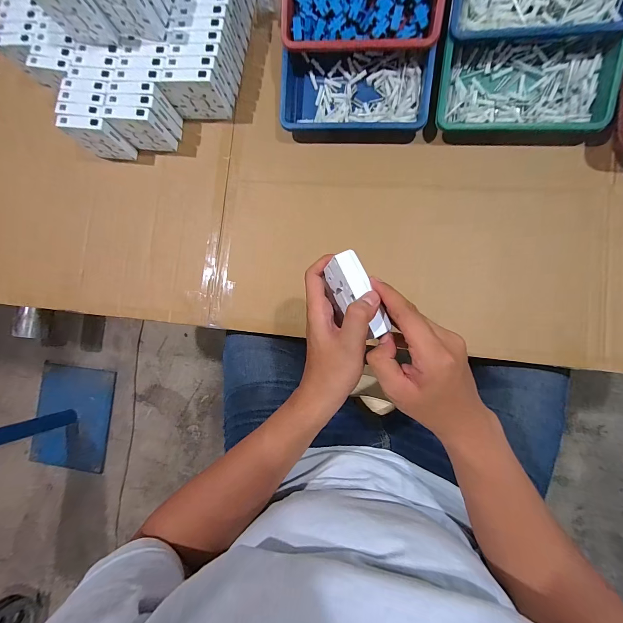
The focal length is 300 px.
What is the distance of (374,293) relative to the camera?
0.892 feet

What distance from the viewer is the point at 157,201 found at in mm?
568

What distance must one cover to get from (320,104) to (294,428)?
520mm

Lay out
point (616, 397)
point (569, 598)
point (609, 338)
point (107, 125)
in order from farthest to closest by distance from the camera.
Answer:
point (616, 397) > point (107, 125) > point (609, 338) > point (569, 598)

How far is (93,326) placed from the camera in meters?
1.375

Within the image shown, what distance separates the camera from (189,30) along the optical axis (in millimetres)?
480

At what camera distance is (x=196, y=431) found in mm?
1268

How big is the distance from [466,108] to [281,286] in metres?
0.412

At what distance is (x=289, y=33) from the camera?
1.526 feet

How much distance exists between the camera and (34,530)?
4.423 feet

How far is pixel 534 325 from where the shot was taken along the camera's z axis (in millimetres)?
451

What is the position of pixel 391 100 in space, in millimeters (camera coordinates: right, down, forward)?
(131, -346, 485)

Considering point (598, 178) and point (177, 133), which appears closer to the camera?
point (598, 178)

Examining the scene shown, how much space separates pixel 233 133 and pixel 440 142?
36.6 cm

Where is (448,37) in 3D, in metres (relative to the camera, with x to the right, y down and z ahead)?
(0.201, -0.403, 0.437)

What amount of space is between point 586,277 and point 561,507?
113.5 cm

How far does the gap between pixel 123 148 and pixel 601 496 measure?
177.6 cm

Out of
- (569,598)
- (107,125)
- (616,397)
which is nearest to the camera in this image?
(569,598)

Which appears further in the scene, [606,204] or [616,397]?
[616,397]

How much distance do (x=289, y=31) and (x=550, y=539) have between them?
72.7 centimetres

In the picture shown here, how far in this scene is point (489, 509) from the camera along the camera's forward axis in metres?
0.280

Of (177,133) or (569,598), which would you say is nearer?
(569,598)

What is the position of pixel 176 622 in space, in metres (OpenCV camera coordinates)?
(-0.090, 0.205, 0.196)
